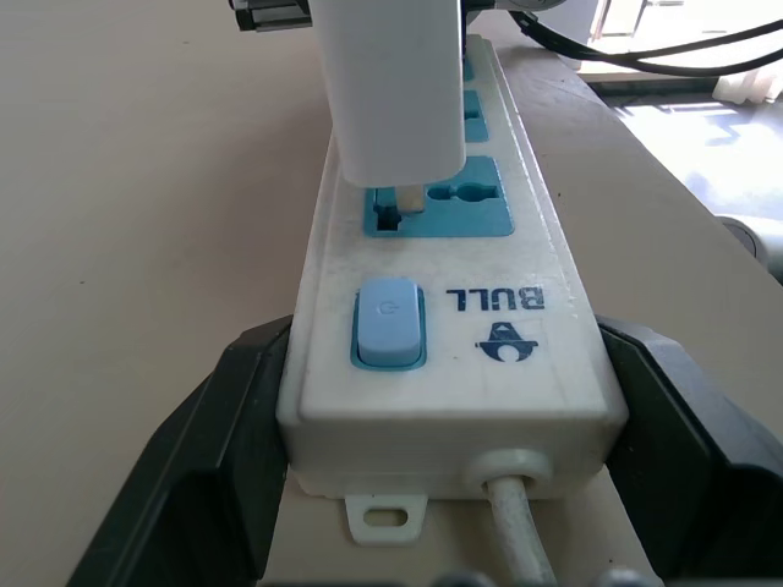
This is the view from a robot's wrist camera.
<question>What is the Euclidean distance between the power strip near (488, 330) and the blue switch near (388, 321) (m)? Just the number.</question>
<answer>0.019</answer>
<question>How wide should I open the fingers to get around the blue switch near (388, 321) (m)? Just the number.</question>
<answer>0.011</answer>
